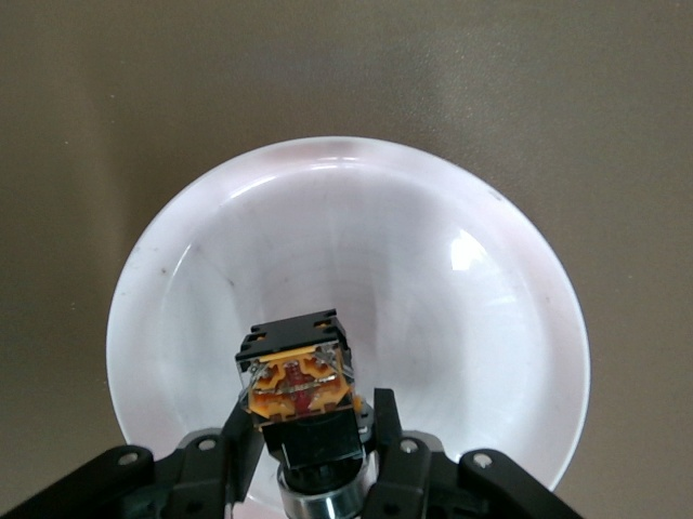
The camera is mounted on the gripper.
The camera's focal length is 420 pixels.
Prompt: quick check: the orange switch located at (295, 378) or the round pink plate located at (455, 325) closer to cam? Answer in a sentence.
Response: In the comparison between the orange switch located at (295, 378) and the round pink plate located at (455, 325), the closer to the camera is the orange switch.

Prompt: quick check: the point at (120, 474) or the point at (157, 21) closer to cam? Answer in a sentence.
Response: In the comparison between the point at (120, 474) and the point at (157, 21), the closer to the camera is the point at (120, 474).

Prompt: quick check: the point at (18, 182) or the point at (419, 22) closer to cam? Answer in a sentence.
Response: In the comparison between the point at (18, 182) and the point at (419, 22), the closer to the camera is the point at (419, 22).

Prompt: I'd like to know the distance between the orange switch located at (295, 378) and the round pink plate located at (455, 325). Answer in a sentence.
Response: The distance of the orange switch located at (295, 378) from the round pink plate located at (455, 325) is about 71 millimetres.

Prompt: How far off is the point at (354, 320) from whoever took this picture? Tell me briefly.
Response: The depth of the point at (354, 320) is 171 millimetres.

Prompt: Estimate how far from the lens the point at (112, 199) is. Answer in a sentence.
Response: In camera coordinates, the point at (112, 199) has a depth of 172 millimetres.

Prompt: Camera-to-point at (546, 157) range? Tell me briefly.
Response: The scene depth at the point at (546, 157) is 154 millimetres.

